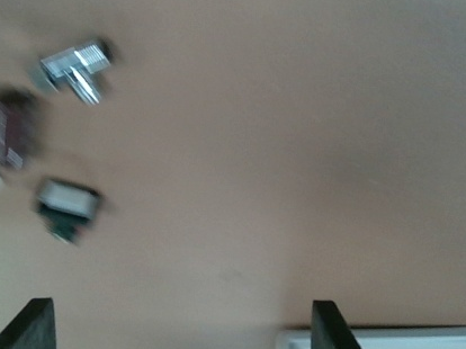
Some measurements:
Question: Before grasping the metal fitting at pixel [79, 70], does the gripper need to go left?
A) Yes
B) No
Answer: A) Yes

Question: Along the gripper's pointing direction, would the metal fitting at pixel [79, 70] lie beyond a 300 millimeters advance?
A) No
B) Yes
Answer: A) No

